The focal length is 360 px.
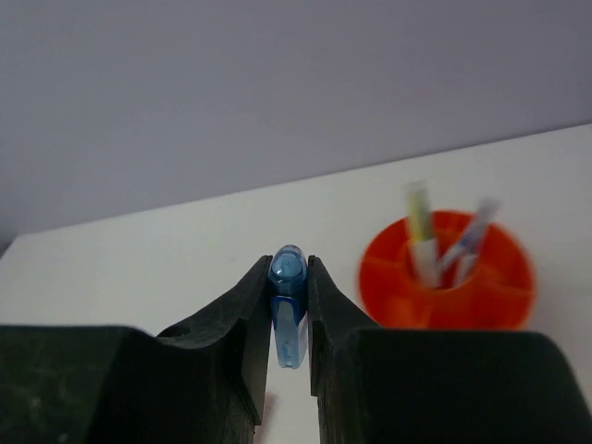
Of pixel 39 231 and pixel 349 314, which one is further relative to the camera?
pixel 39 231

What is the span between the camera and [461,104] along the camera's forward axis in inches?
19.24

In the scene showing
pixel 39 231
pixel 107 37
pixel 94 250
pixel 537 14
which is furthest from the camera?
pixel 39 231

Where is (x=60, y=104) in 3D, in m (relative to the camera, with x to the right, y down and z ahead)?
(-0.358, -0.168, 0.527)

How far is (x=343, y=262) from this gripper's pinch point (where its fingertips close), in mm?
334

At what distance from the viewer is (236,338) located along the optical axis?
0.072m

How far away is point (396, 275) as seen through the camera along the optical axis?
33.8cm

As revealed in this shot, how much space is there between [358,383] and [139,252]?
2.169ft

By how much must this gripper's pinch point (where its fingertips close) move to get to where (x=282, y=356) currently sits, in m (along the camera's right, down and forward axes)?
(-0.003, 0.035, -0.006)

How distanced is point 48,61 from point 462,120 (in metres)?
0.567

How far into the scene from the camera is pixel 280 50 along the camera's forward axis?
44.7 cm

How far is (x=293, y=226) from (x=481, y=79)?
319 mm

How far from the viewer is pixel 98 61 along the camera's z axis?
18.57 inches

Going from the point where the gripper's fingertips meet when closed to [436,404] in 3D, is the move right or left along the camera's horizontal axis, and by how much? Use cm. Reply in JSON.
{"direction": "right", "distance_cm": 1.7}

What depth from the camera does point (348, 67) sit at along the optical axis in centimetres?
45.8

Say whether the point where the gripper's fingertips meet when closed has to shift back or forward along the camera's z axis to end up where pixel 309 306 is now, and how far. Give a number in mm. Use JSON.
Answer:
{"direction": "back", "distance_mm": 55}

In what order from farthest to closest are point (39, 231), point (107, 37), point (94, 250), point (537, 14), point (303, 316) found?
point (39, 231)
point (94, 250)
point (107, 37)
point (537, 14)
point (303, 316)

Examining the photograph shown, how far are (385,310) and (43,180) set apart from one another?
0.648 meters

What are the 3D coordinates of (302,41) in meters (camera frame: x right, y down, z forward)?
(-0.002, -0.216, 0.437)

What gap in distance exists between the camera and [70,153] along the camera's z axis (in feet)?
1.959

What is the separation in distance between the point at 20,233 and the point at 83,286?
1.031ft

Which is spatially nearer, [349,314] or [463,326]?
[349,314]

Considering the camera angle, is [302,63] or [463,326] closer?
[463,326]

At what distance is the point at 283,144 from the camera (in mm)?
559

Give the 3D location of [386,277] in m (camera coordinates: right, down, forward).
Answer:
(0.079, 0.056, 0.349)

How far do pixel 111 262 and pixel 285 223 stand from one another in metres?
0.324

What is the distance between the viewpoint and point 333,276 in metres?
0.467
